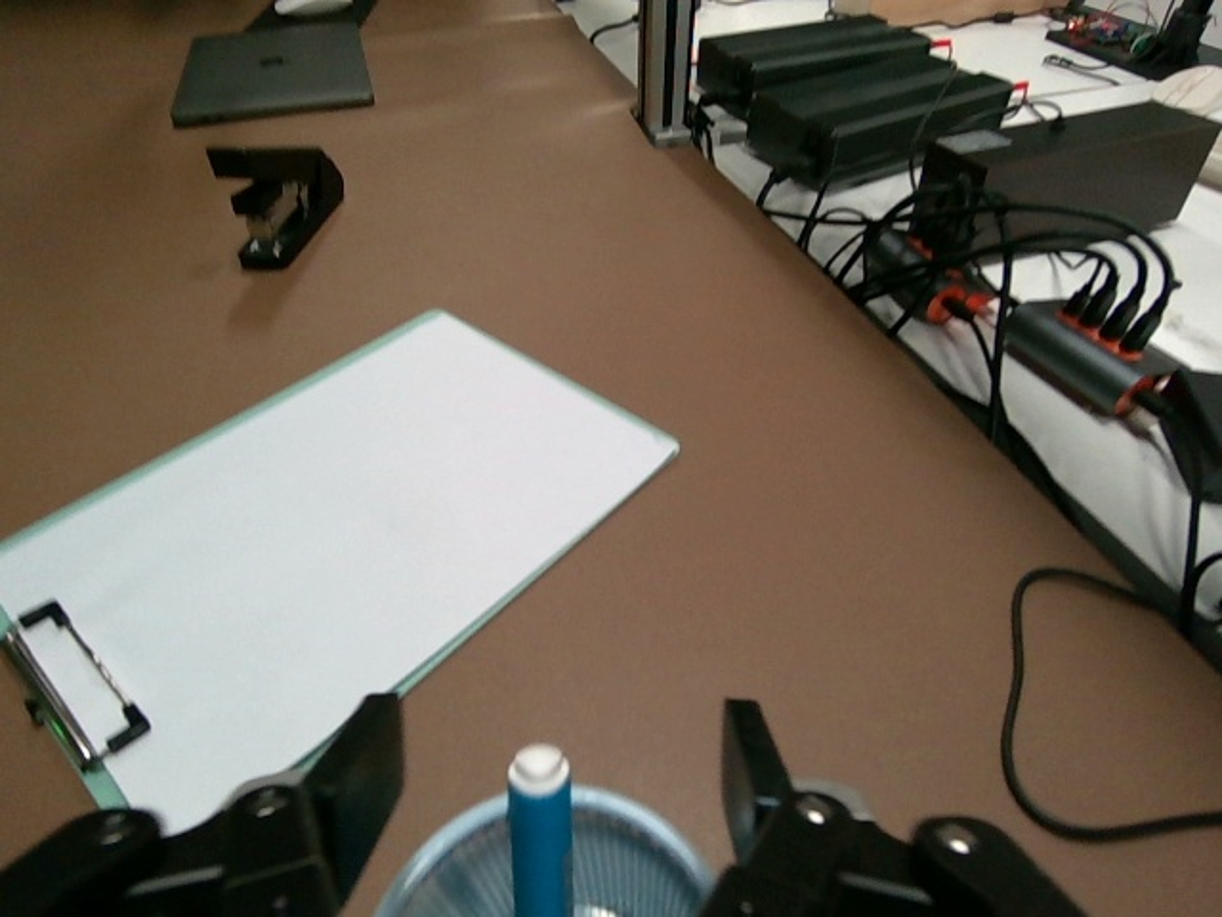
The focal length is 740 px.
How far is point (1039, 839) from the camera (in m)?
0.275
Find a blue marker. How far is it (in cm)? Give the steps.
Location: (543, 839)
Opposite edges: (510, 830), (571, 830)
Apparent span = 571 − 510 = 61 px
Actual span ≈ 1.5 cm
Depth = focal length × actual span ÷ apparent span = 740 × 1.5 ÷ 61 = 18.2 cm
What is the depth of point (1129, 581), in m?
0.373
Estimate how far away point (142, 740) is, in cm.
29.9
